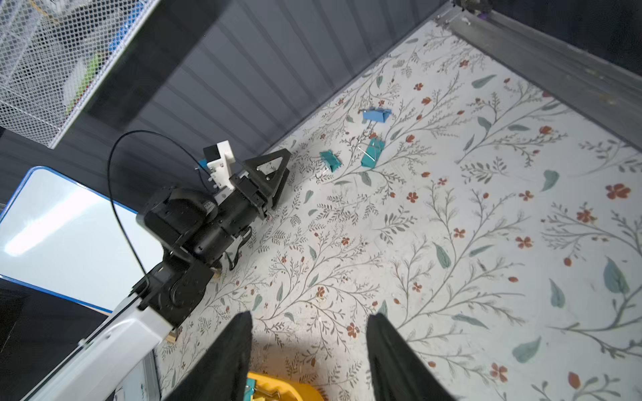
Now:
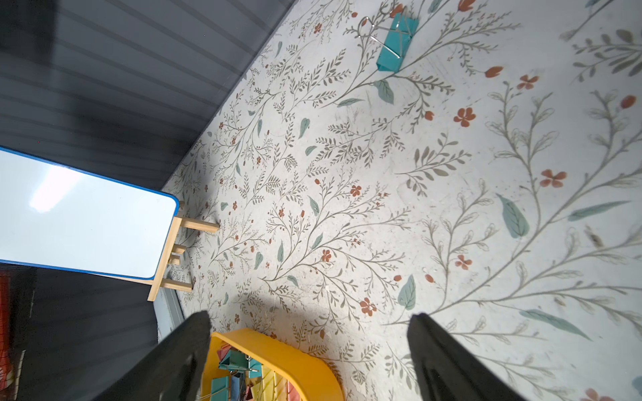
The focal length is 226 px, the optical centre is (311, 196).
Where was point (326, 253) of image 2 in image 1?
[320, 289]
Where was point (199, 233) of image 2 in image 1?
hidden
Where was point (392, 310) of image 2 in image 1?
hidden
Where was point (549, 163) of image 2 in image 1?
[456, 224]
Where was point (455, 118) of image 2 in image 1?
[407, 197]
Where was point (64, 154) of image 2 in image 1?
hidden
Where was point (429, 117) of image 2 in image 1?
[393, 196]
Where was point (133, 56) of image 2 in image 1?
[185, 134]
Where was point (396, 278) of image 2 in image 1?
[374, 303]
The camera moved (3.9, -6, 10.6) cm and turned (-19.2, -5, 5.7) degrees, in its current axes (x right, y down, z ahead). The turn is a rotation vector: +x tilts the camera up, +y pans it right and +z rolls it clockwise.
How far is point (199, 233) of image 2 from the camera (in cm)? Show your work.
In image 1: hidden, so can't triangulate
Depth by eye ≈ 55.9 cm
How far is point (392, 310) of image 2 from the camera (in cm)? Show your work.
In image 1: hidden, so can't triangulate
Depth by eye ≈ 23.9 cm
